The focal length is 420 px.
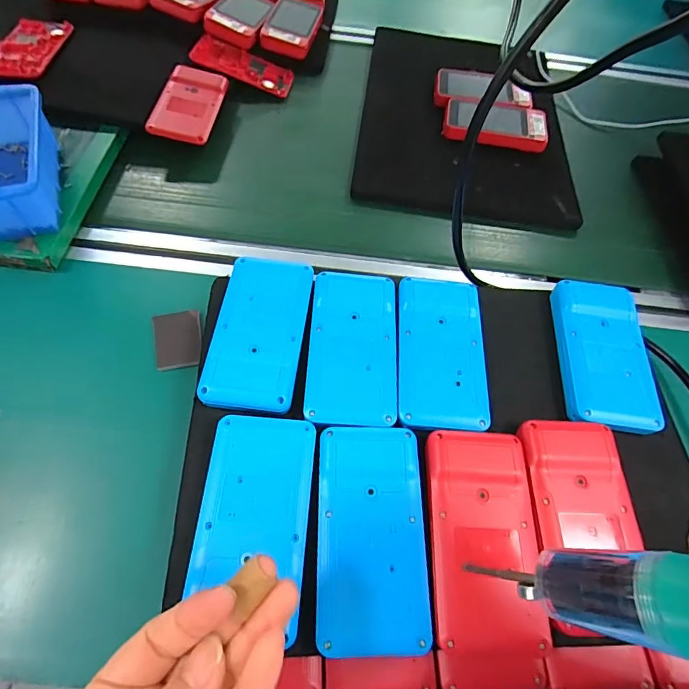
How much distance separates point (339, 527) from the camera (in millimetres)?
246

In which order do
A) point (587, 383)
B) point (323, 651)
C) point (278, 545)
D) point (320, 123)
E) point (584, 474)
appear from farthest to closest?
1. point (320, 123)
2. point (587, 383)
3. point (584, 474)
4. point (278, 545)
5. point (323, 651)

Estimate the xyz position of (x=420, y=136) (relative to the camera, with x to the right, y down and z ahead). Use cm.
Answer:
(9.2, -25.1, 51.2)

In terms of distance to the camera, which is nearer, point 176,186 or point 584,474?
point 584,474

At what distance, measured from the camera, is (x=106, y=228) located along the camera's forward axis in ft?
1.357

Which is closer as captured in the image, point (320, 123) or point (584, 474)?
point (584, 474)

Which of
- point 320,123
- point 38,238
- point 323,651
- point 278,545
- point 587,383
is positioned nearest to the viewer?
point 323,651

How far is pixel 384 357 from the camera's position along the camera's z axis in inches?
11.83

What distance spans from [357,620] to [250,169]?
0.435 metres

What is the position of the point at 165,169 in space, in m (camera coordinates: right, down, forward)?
(-0.194, -0.189, 0.459)

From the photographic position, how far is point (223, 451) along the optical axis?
0.851ft

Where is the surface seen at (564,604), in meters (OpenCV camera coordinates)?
(0.081, 0.096, 0.157)

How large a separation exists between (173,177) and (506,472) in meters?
0.428

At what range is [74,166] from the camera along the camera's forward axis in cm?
42.0

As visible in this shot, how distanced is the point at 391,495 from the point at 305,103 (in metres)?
0.500

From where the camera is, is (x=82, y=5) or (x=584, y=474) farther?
(x=82, y=5)

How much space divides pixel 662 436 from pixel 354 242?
0.985ft

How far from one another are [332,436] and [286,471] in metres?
0.035

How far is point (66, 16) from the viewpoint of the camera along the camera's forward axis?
1.733ft

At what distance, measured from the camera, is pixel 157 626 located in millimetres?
173

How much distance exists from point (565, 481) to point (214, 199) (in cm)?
40.9

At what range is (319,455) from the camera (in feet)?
0.867

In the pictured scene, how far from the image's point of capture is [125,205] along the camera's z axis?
1.407 ft
